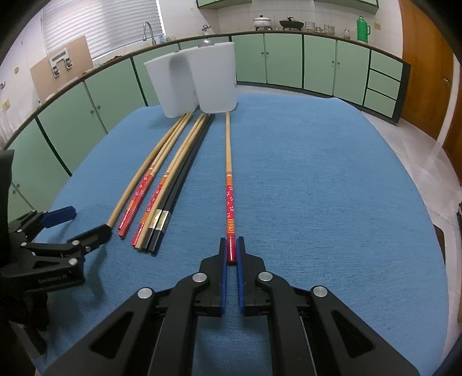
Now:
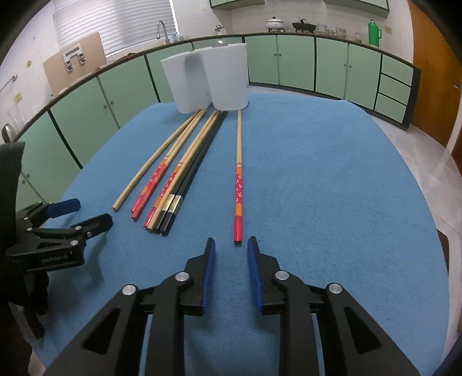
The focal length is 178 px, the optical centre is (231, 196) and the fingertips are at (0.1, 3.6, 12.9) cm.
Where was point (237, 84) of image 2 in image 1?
[225, 84]
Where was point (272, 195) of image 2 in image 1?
[266, 207]
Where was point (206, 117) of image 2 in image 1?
[193, 121]
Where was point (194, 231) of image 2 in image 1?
[185, 250]
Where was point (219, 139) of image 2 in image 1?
[207, 145]
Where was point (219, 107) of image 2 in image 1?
[206, 110]
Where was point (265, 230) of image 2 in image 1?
[260, 246]
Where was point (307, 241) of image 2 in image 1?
[305, 257]
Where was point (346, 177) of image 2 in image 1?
[343, 182]
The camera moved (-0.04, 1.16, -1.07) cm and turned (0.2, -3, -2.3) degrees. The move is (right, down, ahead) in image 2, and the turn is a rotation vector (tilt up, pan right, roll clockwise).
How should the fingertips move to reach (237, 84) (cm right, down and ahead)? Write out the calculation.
Same point in image 1: (225, 84)
Lens distortion: too large to triangulate
Depth ≈ 25.5 cm
Right of the camera ≈ 1.0 cm
Down from the camera ≈ -18.8 cm
Offset = (right, down, depth) - fingertips = (1.0, -18.8, 25.5) - (0.1, 3.6, 12.9) = (0.9, -22.4, 12.6) cm
Would closing now pinch that exact spot? no
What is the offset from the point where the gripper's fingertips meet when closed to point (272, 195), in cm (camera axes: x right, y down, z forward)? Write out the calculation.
Same point in image 1: (266, 207)
Lens distortion: small
Without the rotation = (266, 207) rotated by (-0.2, 3, 2.3) degrees = (275, 209)
Disparity in y = 209 - 195 = 14 px
Pixels from centre = 209 - 196 = 13 px
Depth = (focal length × move down - pixels from centre × move ahead) / disparity = (178 × 1.16 - 13 × (-1.07)) / 14 = (206.48 - (-13.91)) / 14 = 220.39 / 14 = 15.7 cm
Right of the camera = (x - centre x) × depth / focal length = (272 - 231) × 15.7 / 178 = 3.6 cm
Down from the camera = (y - centre y) × depth / focal length = (195 - 196) × 15.7 / 178 = -0.1 cm
Offset = (right, down, depth) - fingertips = (3.6, -0.1, 15.7) - (0.1, 3.6, 12.9) = (3.5, -3.7, 2.8) cm
Would closing now pinch that exact spot? no
